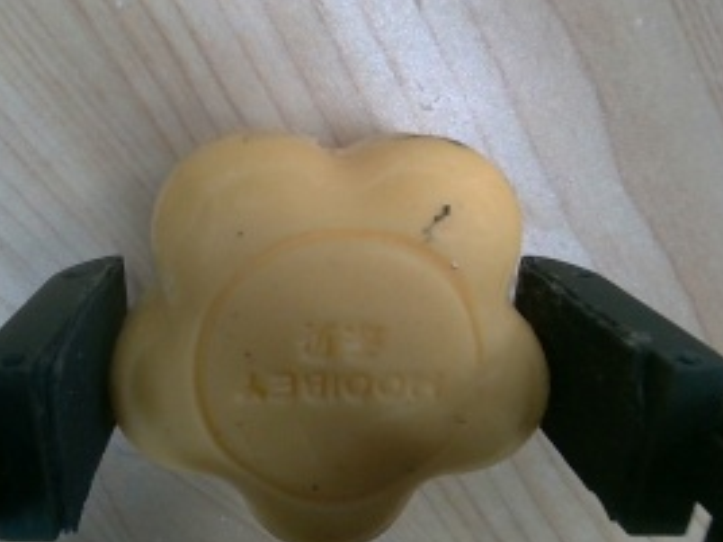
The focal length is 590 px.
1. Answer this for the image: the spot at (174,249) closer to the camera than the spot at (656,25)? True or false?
True.
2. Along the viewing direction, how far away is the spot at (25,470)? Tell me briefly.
Around 2.3 inches.
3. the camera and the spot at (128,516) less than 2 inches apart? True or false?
False.
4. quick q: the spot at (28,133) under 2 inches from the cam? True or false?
False.
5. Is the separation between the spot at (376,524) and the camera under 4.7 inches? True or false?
True.
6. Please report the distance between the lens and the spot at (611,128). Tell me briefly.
Somewhere near 4.0 inches.
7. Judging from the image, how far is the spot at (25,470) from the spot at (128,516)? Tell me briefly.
Roughly 2.2 inches.
